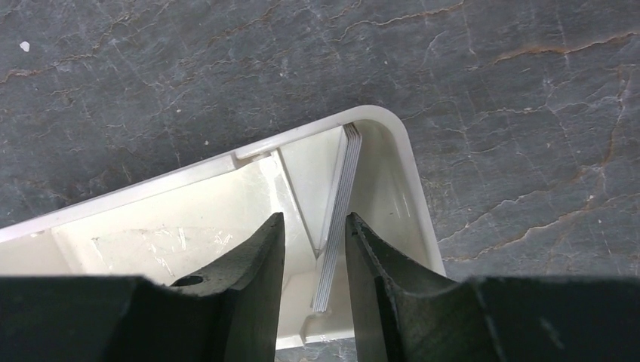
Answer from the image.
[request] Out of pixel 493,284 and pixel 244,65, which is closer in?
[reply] Pixel 493,284 is closer to the camera.
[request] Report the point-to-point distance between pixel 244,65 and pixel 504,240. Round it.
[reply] They're about 7 in apart.
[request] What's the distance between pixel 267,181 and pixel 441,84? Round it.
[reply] roughly 4 in
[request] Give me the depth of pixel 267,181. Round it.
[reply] Somewhere near 8 in.
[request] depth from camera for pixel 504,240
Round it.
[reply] I'd say 7 in.
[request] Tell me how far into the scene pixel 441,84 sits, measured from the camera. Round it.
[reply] Depth: 7 in.
